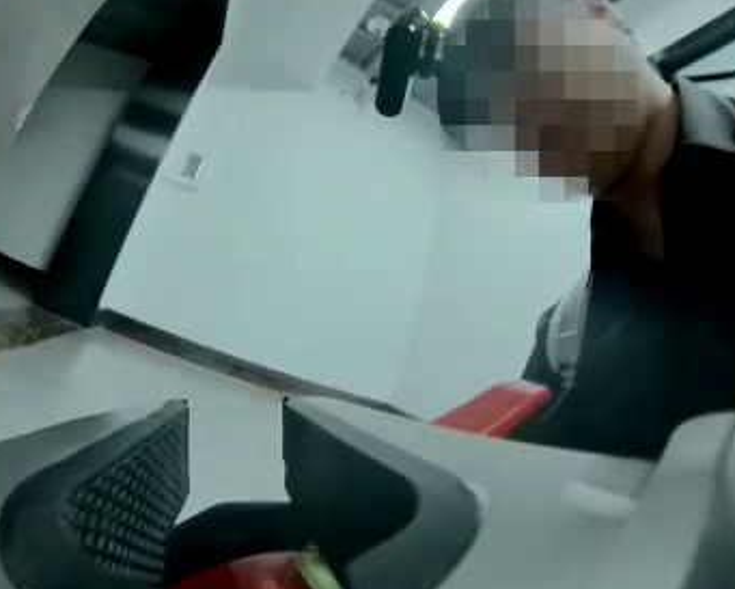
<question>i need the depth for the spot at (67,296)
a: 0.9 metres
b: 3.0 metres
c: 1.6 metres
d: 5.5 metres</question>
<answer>c</answer>
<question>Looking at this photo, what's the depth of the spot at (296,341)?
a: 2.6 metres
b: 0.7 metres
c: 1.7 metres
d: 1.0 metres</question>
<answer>a</answer>
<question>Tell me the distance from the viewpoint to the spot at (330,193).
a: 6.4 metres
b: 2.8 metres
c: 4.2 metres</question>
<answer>b</answer>
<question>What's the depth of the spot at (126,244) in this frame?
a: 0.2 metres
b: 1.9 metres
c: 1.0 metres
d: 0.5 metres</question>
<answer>b</answer>
